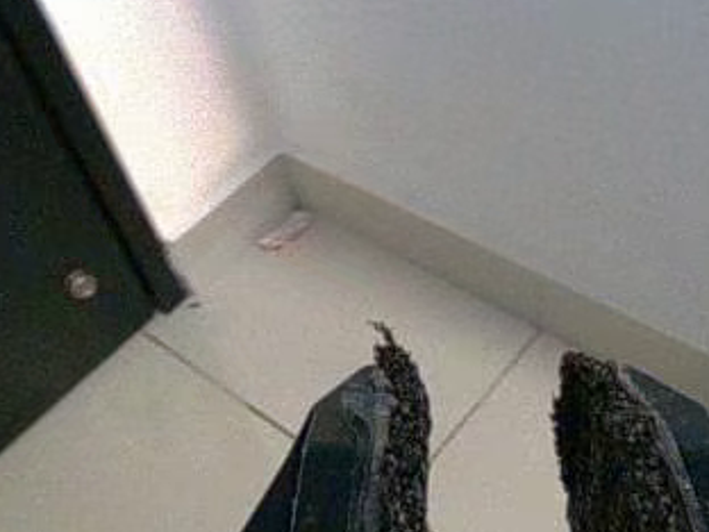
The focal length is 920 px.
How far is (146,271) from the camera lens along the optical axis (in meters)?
1.05

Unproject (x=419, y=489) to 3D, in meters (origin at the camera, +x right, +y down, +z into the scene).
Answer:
(0.006, 0.021, 0.088)

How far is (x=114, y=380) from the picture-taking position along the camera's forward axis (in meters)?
1.05

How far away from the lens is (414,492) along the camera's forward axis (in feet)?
0.29

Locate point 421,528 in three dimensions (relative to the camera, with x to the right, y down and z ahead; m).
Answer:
(0.006, 0.025, 0.086)

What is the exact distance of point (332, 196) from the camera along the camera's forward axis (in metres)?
1.12

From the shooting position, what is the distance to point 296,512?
0.08 metres

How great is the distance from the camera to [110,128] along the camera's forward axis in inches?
37.64

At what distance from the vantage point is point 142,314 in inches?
42.49

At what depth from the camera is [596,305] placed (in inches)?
35.24

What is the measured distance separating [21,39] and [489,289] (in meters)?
0.53

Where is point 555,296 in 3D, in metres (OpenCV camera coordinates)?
(0.203, 0.031, 0.930)

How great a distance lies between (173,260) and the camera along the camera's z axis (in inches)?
42.80
